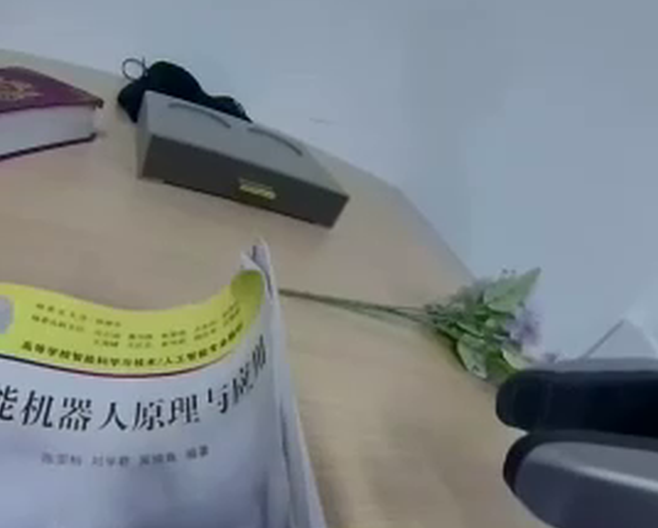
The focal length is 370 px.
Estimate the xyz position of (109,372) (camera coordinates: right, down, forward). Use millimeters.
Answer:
(-99, 45, 143)

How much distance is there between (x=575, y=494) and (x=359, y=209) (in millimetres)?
560

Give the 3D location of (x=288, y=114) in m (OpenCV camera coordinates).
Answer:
(-0.082, -0.330, 0.817)

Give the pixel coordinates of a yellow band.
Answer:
(94, 332)

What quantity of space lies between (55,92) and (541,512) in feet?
1.593

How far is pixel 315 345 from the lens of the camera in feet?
0.871

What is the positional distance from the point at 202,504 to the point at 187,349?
0.074 metres

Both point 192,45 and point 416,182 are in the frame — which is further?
point 416,182

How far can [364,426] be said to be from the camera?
22.2 cm

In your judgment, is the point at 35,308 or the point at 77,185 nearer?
the point at 35,308

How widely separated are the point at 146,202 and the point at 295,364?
0.201m

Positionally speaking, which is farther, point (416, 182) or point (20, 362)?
point (416, 182)

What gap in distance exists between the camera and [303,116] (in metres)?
0.828

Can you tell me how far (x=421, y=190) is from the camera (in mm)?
992

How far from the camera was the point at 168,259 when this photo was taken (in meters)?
0.260

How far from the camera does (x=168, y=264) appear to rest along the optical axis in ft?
0.839

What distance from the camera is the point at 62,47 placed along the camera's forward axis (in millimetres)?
601

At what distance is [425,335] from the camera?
1.235 ft
